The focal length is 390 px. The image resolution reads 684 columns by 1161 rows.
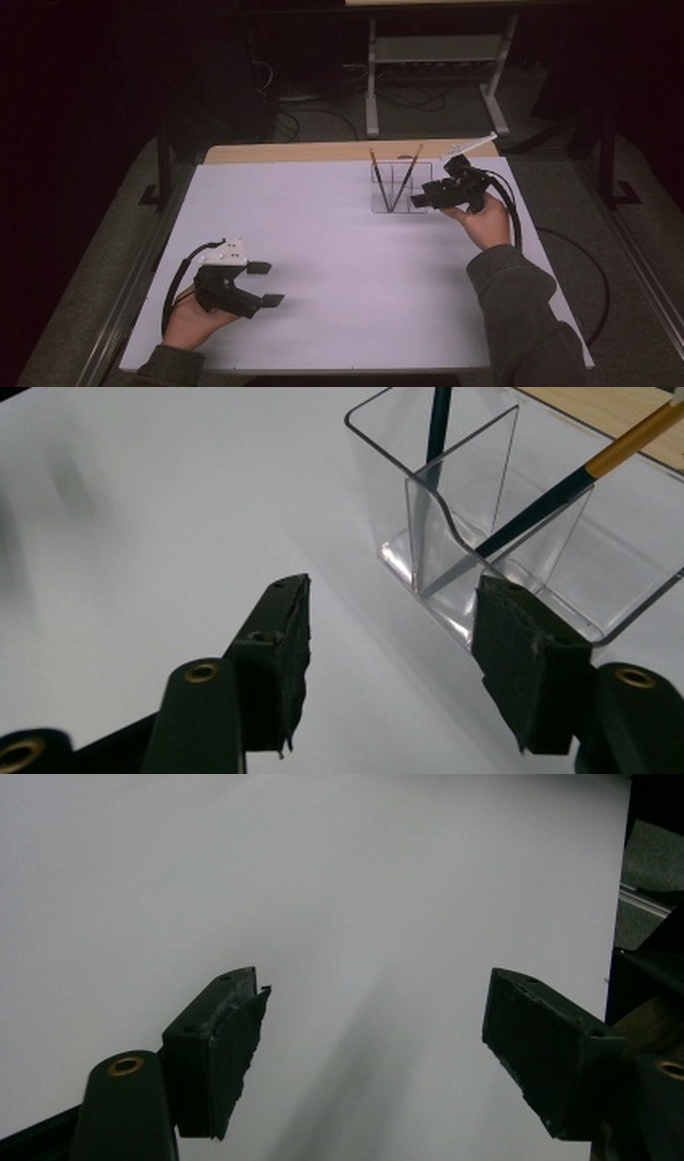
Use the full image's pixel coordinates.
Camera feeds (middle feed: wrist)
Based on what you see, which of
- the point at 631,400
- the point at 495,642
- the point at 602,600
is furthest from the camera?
the point at 631,400

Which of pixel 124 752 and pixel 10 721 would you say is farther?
pixel 10 721

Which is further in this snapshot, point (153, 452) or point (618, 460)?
point (153, 452)

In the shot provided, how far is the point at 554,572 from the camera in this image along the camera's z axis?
21.6 cm

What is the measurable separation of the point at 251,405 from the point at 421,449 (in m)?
0.212

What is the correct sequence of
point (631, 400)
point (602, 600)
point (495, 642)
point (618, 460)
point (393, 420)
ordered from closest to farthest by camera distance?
point (495, 642) → point (618, 460) → point (393, 420) → point (602, 600) → point (631, 400)

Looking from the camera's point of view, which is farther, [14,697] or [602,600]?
[14,697]

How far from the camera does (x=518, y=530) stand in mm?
155

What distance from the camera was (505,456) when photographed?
177mm

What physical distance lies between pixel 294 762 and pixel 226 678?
5.76 inches

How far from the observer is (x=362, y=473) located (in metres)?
0.183

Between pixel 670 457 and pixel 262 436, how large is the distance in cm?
31.1

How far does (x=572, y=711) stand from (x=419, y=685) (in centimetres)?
13.2

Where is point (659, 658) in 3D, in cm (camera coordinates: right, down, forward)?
(15.6, 3.8, 18.4)

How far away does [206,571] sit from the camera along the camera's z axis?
0.267m

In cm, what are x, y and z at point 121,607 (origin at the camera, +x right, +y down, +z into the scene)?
(-15.0, 1.9, 26.7)

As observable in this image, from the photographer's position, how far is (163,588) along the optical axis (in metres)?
0.267

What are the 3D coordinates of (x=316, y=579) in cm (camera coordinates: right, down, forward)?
(-1.6, -0.1, 24.4)

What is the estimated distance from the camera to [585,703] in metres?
0.070

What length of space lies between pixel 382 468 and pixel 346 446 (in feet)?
0.500

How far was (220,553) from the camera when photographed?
0.272 meters

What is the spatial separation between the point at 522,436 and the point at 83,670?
284mm

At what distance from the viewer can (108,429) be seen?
38.0 centimetres
